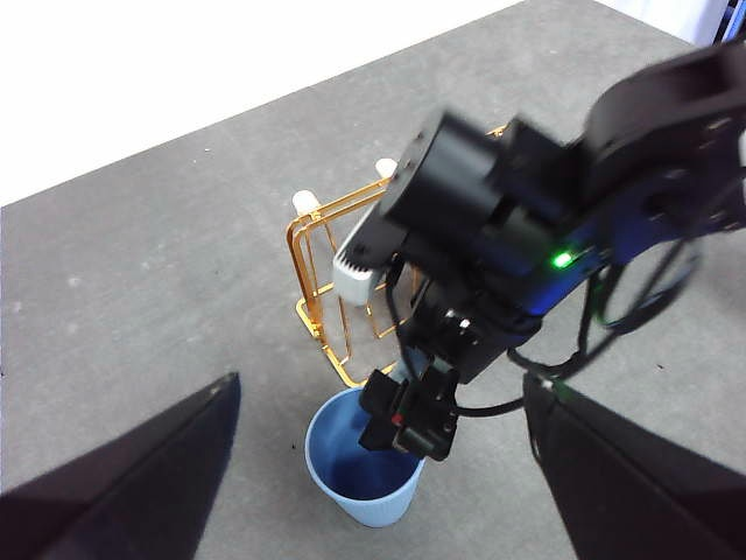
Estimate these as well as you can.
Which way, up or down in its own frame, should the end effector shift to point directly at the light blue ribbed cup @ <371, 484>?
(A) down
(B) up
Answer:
A
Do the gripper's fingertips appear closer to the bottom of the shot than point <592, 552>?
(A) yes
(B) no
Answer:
B
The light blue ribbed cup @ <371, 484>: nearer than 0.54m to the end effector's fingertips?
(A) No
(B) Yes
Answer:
B
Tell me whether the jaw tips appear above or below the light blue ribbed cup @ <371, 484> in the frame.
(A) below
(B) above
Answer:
B
